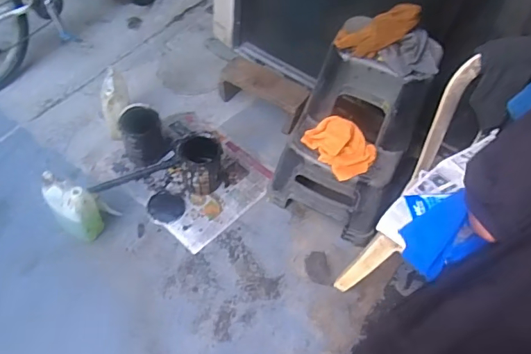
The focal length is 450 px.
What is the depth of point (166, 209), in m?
1.804
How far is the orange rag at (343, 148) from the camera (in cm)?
155.7
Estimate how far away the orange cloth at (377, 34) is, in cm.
141.6
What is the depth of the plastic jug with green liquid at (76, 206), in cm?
162.4
